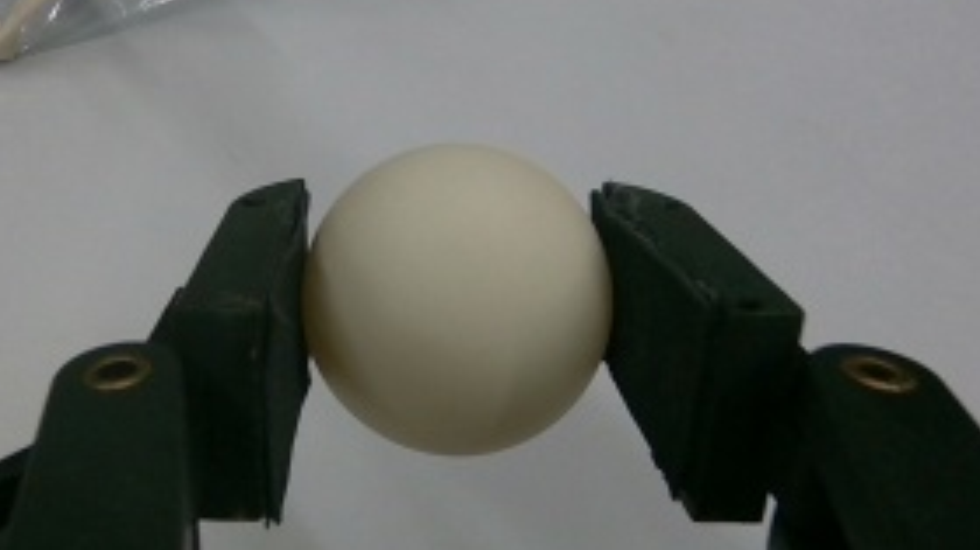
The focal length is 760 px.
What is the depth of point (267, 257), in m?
0.07
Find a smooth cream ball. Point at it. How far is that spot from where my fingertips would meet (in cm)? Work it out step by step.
Where the fingertips would meet: at (450, 243), depth: about 11.2 cm
Smooth cream ball: at (456, 275), depth: about 7.3 cm
Ahead = object depth - fingertip depth = 7.3 - 11.2 = -3.9 cm
Right of the fingertips: about -0.3 cm
Down from the fingertips: about 0.1 cm
Distance = sqrt(ahead^2 + right^2 + down^2) = sqrt((-3.9)^2 + (-0.3)^2 + 0.1^2) = 3.9 cm
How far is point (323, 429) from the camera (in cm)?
17.8
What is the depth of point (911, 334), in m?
0.21
